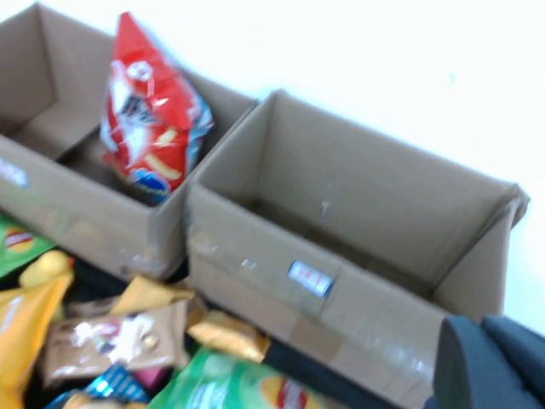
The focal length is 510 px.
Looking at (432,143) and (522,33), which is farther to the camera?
(432,143)

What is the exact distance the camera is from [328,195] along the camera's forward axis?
636mm

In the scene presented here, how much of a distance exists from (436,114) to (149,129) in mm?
308

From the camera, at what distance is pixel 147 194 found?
25.50 inches

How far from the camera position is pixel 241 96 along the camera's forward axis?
23.77 inches

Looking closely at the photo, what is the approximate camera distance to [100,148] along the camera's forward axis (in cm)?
70.3

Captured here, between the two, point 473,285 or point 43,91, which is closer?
point 473,285

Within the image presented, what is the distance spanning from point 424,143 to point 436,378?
1.547 feet

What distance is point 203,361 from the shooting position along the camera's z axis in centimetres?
48.1

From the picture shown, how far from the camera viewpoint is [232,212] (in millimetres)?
444

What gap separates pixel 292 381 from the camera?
0.498 m

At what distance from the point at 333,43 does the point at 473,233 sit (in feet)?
0.831

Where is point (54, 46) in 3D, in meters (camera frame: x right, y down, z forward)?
(-0.280, -0.220, 0.673)

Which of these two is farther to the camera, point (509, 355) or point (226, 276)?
point (226, 276)

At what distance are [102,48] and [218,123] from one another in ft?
0.548

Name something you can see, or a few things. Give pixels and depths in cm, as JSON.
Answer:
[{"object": "bag", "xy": [150, 119], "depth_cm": 57.4}]

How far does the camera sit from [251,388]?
457mm

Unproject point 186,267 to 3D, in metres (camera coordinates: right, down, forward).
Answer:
(-0.095, 0.058, 0.581)
